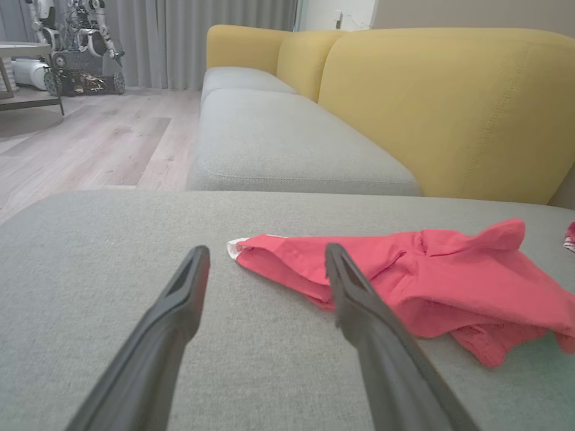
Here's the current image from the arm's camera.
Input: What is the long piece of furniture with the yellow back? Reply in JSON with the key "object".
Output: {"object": "sofa"}
Input: how far apart the red garment at (421, 281) and the spot at pixel (54, 342)
Output: 0.301 metres.
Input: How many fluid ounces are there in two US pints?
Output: Two US pints make 32 US fluid ounces.
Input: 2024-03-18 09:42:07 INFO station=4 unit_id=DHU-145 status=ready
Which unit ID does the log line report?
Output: The unit ID in the log line is DHU-145.
Input: the spot at pixel (438, 205) vs the red garment at (421, 281), which is further away
Output: The spot at pixel (438, 205).
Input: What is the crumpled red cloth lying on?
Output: A grey cushioned seat
Input: Which object, the spot at pixel (176, 50) or the spot at pixel (54, 342), has more distance to the camera?
Output: The spot at pixel (176, 50).
Input: Which one's further back, the spot at pixel (418, 54) or the spot at pixel (556, 371)?
Output: The spot at pixel (418, 54).
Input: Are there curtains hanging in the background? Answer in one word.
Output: Yes
